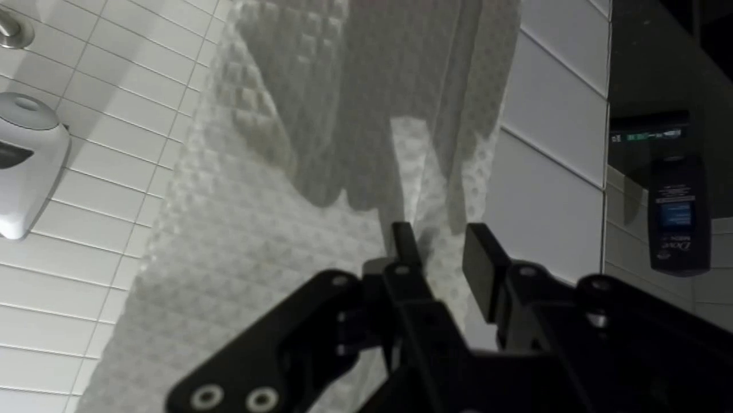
Q: please estimate depth for the curtain at <229, 258>
(a) 18.1 inches (b) 10.8 inches (c) 6.5 inches
A: c
Q: Range to the spot at <350, 244>?
(a) 6.9 inches (b) 14.2 inches
A: a
Q: Which of the spot at <477, 269> or the spot at <109, 315> is the shorter distance from the camera?
(a) the spot at <477, 269> (b) the spot at <109, 315>
A: a
Q: Distance, the spot at <477, 269> to the curtain at <229, 258>?
(a) 3.8 inches (b) 2.5 inches
A: a
Q: Estimate the camera's range to the spot at <344, 156>.
(a) 4.0 inches (b) 7.1 inches
A: b
Q: Depth to the spot at <467, 289>, please.
(a) 4.1 inches (b) 6.7 inches (c) 11.2 inches (d) 18.5 inches
A: b
Q: Compare the spot at <342, 318> with the spot at <307, 209>: which one is closer to the camera?
(a) the spot at <307, 209> (b) the spot at <342, 318>
A: b
